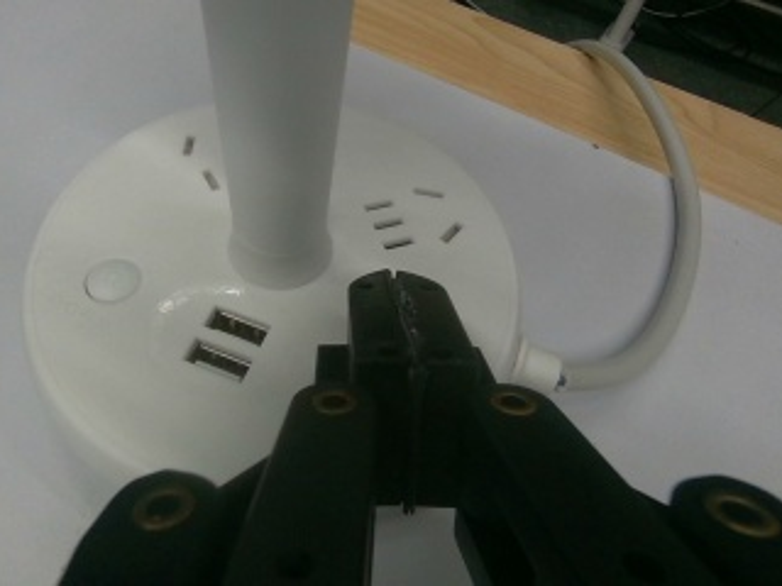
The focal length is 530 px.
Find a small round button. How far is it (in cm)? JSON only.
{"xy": [111, 282], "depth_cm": 11.8}
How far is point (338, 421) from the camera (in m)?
0.068
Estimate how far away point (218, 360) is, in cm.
10.9
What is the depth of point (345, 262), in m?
0.125
